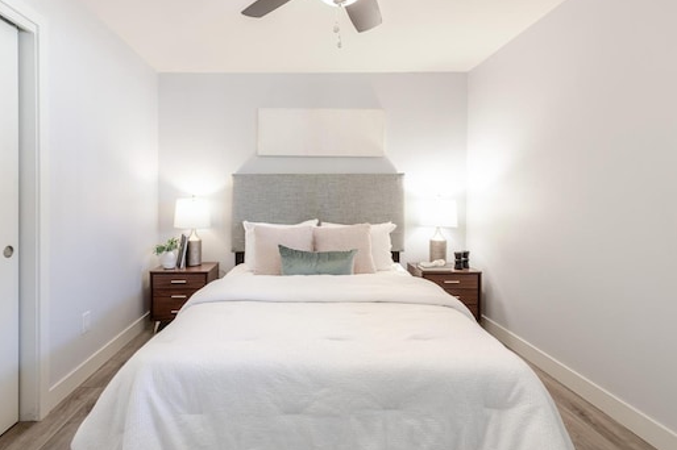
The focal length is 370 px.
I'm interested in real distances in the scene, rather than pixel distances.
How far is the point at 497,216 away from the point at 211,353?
2.79 m

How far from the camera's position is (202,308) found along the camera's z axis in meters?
1.92

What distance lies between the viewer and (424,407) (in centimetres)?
137

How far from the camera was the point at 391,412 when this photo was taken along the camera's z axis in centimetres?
136

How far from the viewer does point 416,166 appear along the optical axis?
381cm

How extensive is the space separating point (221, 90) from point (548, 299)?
10.9 feet

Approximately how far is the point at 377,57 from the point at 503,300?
93.7 inches

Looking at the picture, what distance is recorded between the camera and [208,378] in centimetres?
132

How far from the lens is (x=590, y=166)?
2.39 m

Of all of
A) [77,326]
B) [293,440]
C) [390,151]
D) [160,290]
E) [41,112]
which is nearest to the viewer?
[293,440]

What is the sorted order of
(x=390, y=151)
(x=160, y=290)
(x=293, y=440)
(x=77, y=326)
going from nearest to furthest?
(x=293, y=440) < (x=77, y=326) < (x=160, y=290) < (x=390, y=151)

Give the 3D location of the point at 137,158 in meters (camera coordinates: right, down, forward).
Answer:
(-1.77, -0.59, 3.14)

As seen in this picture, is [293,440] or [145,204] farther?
[145,204]

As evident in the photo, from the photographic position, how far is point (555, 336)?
8.92 feet

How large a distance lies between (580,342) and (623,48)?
173cm

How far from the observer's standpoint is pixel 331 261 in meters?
2.74

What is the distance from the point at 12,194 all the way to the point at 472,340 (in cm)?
236

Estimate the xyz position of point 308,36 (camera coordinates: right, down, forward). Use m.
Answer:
(-0.24, -1.46, 2.87)

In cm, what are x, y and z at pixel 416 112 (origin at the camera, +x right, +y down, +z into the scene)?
(76, -113, 379)

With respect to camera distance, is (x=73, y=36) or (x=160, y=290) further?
(x=160, y=290)

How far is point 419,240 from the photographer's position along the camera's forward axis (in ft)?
12.6

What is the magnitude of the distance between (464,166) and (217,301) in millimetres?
2841
